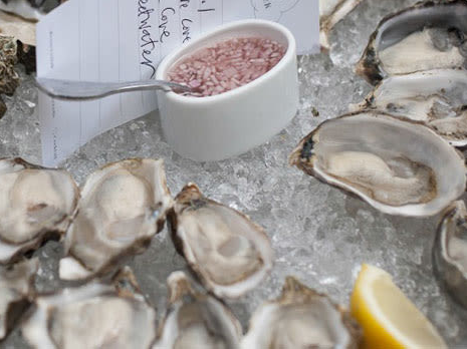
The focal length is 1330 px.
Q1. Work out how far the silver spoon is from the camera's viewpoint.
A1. 56.6 centimetres

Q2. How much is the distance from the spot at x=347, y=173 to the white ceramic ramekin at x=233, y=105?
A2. 5.4 centimetres

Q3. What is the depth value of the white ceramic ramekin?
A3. 55.4 centimetres

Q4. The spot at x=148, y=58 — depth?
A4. 58.5 centimetres

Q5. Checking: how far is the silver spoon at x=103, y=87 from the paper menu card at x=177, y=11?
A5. 4.9 centimetres

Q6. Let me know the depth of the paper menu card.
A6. 58.4 centimetres

